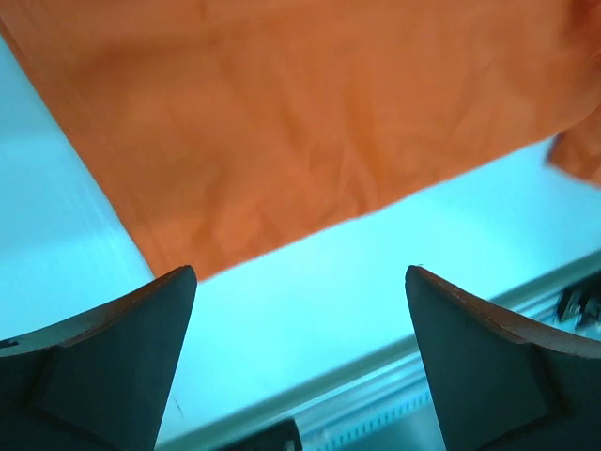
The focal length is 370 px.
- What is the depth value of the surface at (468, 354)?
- 9.2 cm
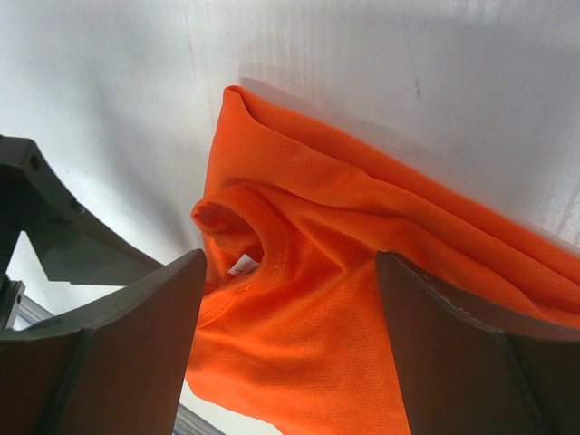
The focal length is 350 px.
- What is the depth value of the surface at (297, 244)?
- 16.0 cm
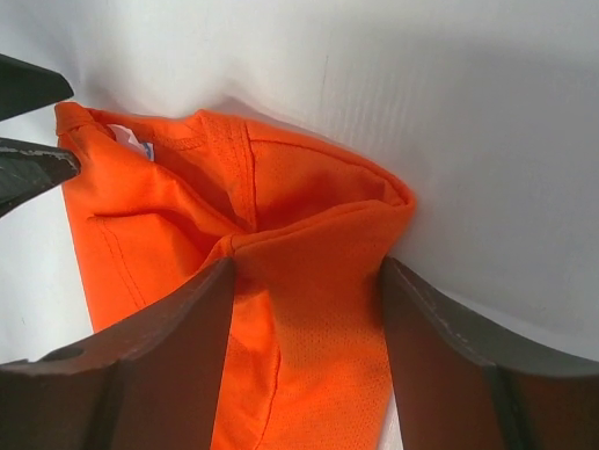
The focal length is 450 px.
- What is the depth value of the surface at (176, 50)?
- 19.5 cm
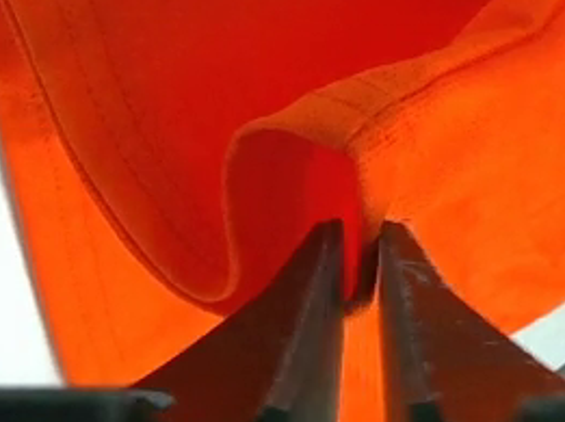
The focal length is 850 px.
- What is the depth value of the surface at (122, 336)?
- 25.2 cm
